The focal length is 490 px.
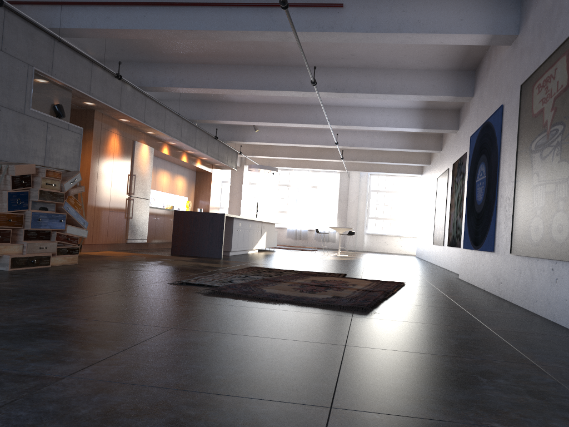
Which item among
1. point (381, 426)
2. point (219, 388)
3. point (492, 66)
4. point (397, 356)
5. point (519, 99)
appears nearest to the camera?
point (381, 426)

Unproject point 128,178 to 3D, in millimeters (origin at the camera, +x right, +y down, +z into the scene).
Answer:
(-3880, -1010, 10795)

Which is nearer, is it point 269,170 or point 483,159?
point 483,159

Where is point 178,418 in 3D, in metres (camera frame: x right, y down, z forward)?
(-0.43, 0.66, 1.68)

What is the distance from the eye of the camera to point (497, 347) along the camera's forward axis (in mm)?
3239

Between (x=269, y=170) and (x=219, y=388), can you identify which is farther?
(x=269, y=170)

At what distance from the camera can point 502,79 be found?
719cm

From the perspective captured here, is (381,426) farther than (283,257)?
No

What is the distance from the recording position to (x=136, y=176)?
36.3ft

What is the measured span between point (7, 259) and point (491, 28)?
6653mm

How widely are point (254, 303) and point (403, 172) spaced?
56.9ft

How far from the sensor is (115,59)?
10198 mm

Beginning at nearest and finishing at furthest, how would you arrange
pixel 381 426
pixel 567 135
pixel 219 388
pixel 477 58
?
1. pixel 381 426
2. pixel 219 388
3. pixel 567 135
4. pixel 477 58

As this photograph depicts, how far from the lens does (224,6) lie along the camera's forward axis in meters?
6.97

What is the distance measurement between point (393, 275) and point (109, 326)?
6657 mm

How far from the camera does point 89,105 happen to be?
29.5 ft

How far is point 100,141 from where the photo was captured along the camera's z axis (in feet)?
31.5

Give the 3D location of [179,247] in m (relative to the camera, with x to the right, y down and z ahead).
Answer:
(-2.73, 0.49, 10.63)

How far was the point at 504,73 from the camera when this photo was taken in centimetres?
708

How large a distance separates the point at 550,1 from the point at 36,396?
232 inches

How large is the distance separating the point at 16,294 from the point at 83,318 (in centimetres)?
116

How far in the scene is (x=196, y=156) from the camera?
48.2ft

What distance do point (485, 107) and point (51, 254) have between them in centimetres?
694
